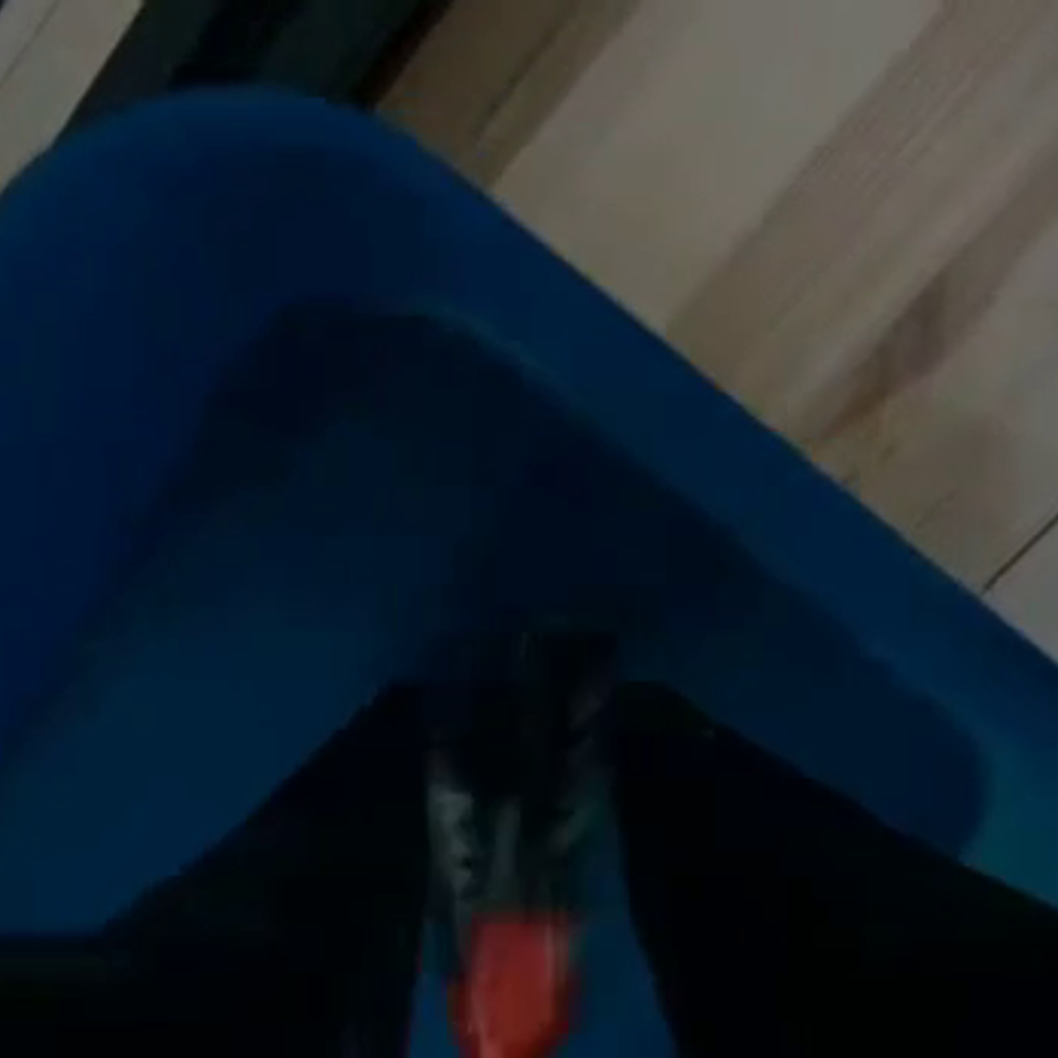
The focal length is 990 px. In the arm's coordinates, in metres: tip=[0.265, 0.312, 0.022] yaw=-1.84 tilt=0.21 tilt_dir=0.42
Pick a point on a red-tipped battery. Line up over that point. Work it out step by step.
Red-tipped battery: at (503, 883)
Going straight down, the gripper lands at: (521, 718)
Offset right in the picture ~ -0.001 m
Offset up in the picture ~ -0.016 m
Picture right, in the arm's axes = (cos(yaw), sin(yaw)) = (cos(-1.84), sin(-1.84)) = (-0.266, -0.964)
Picture up, in the arm's axes = (-sin(yaw), cos(yaw)) = (0.964, -0.266)
Move = offset right * picture right + offset up * picture up = -0.001 * (-0.266, -0.964) + (-0.016) * (0.964, -0.266) = (-0.015, 0.005) m
Goal = tip + move = (0.265, 0.312) + (-0.015, 0.005) = (0.250, 0.317) m
Length of the move = sqrt((-0.015)**2 + 0.005**2) = 0.016 m
Lined up before the move (within 0.02 m)? 0.016 < 0.02, so yes
